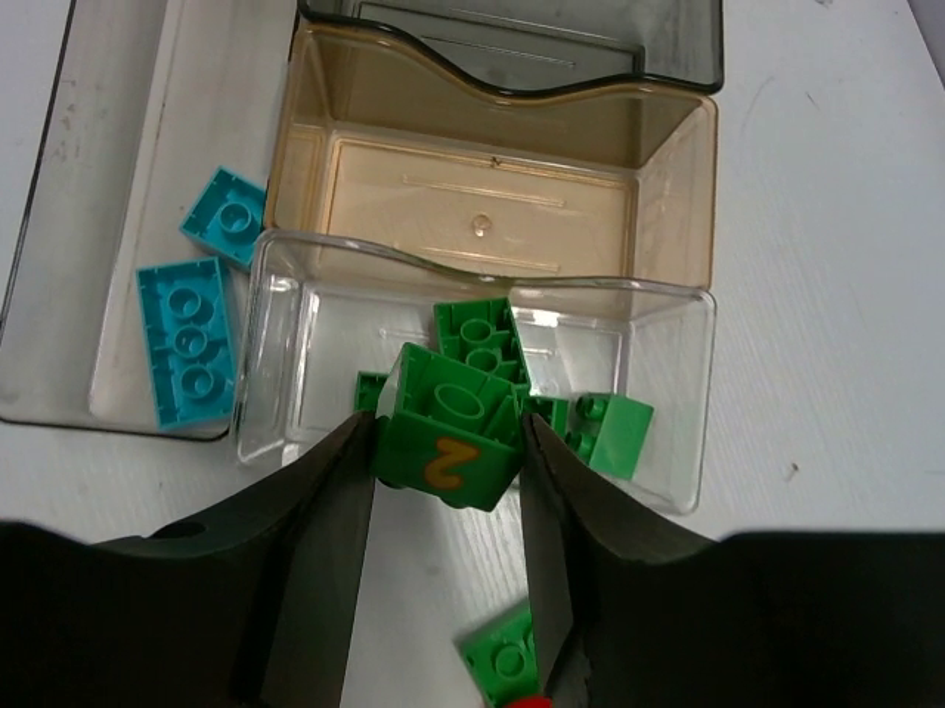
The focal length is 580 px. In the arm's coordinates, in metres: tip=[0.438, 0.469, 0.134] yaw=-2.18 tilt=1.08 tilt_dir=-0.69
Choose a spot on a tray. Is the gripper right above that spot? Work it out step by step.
Tray: pixel (335, 303)
Spot straight below the gripper: (448, 427)
Error right in the picture ~ -0.039 m
Error up in the picture ~ 0.062 m
Picture right, in the arm's axes = (cos(yaw), sin(yaw)) = (cos(-2.18), sin(-2.18)) = (-0.572, -0.820)
Picture up, in the arm's axes = (-sin(yaw), cos(yaw)) = (0.820, -0.572)
Move = error right * picture right + error up * picture up = -0.039 * (-0.572, -0.820) + 0.062 * (0.820, -0.572) = (0.073, -0.003) m
New position = tip + move = (0.438, 0.469) + (0.073, -0.003) = (0.511, 0.466) m
Length of the move = sqrt(0.073**2 + (-0.003)**2) = 0.073 m
Lined up (within 0.02 m)? 0.073 >= 0.02, so no
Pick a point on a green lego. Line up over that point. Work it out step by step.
Green lego: pixel (609, 435)
Spot straight below the gripper: (448, 427)
Error right in the picture ~ 0.073 m
Error up in the picture ~ 0.003 m
Picture right, in the arm's axes = (cos(yaw), sin(yaw)) = (cos(-2.18), sin(-2.18)) = (-0.572, -0.820)
Picture up, in the arm's axes = (-sin(yaw), cos(yaw)) = (0.820, -0.572)
Move = error right * picture right + error up * picture up = 0.073 * (-0.572, -0.820) + 0.003 * (0.820, -0.572) = (-0.039, -0.062) m
New position = tip + move = (0.438, 0.469) + (-0.039, -0.062) = (0.399, 0.407) m
Length of the move = sqrt((-0.039)**2 + (-0.062)**2) = 0.073 m
Lined up already (within 0.02 m)? 0.073 >= 0.02, so no
